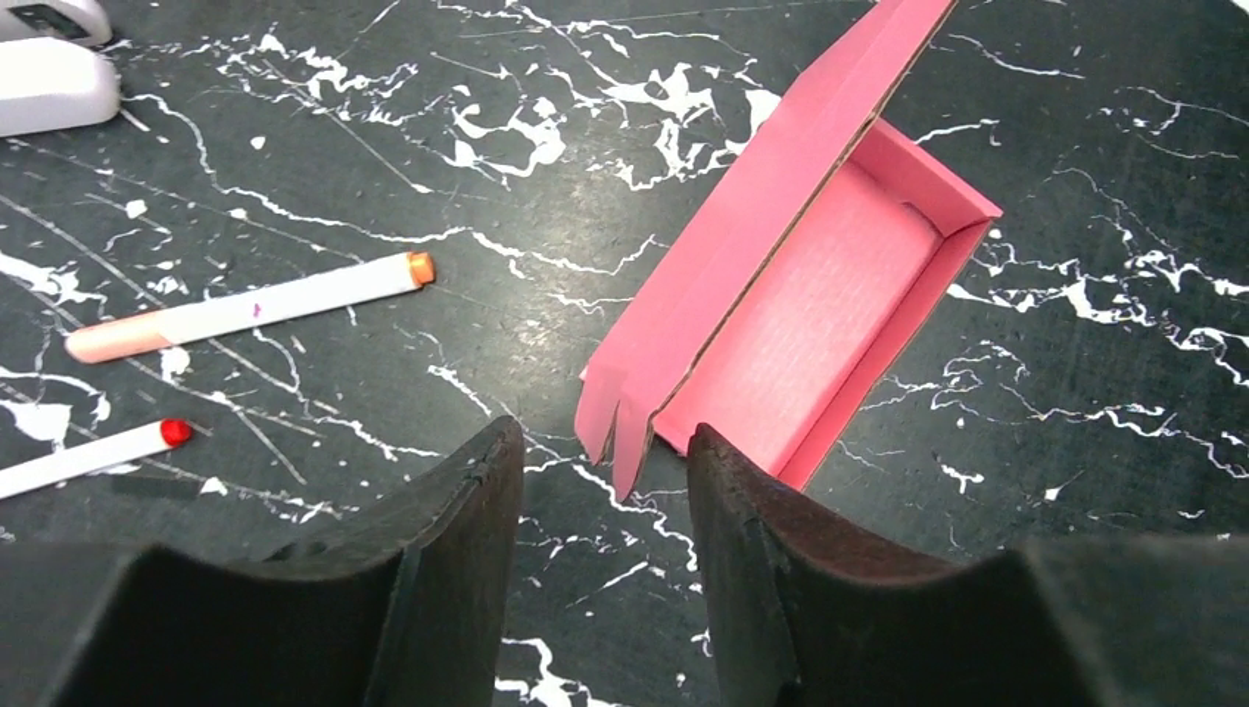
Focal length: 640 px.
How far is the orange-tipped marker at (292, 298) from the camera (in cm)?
21.4
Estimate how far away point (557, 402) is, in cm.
22.6
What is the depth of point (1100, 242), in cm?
23.8
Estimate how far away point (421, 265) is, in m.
0.217
